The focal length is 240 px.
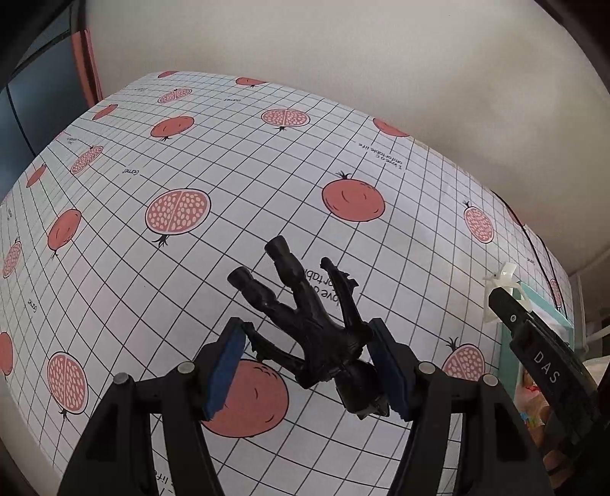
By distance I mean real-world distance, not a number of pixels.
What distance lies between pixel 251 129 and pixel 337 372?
30.7cm

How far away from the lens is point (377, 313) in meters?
0.187

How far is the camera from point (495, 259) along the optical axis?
0.791 feet

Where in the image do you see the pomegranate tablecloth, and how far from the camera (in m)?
[228,152], 0.250 m

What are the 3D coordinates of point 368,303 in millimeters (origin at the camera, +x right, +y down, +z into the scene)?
(54, 34, 190)

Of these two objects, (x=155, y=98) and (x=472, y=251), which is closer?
(x=472, y=251)

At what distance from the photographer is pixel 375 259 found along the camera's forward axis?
210 mm

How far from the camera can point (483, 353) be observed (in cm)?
18.0

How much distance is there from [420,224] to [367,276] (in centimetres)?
10.2

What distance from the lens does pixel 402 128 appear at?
0.390 metres

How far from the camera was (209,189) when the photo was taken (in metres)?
0.221

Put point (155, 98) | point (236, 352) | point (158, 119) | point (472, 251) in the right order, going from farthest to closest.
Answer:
point (155, 98) → point (158, 119) → point (472, 251) → point (236, 352)

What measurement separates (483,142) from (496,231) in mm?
199

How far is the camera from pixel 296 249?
0.203 metres

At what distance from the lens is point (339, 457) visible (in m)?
0.130

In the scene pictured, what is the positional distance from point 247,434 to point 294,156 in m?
0.283

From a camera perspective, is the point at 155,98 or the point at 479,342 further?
the point at 155,98

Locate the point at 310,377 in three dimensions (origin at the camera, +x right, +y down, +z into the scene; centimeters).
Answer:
(0.3, 5.5, 10.4)
